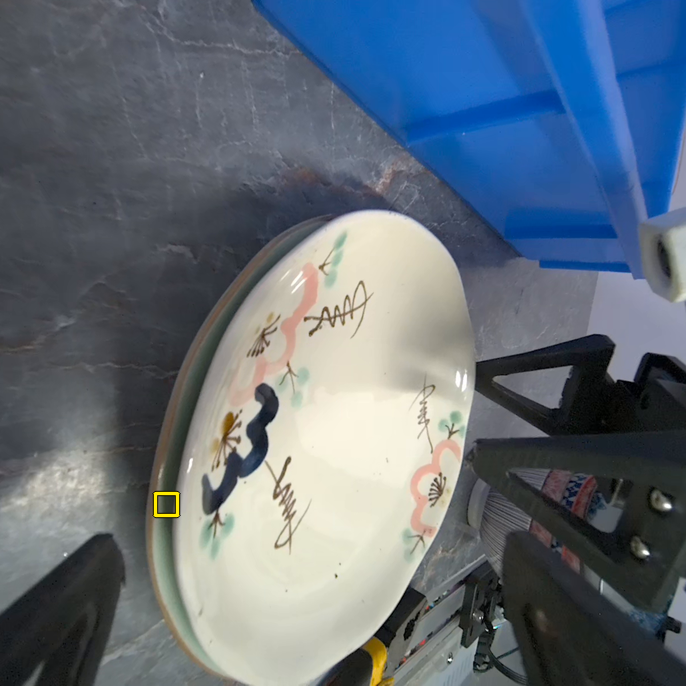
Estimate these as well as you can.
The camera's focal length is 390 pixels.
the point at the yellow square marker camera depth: 4.6 inches
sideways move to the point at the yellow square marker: left 1.6 inches
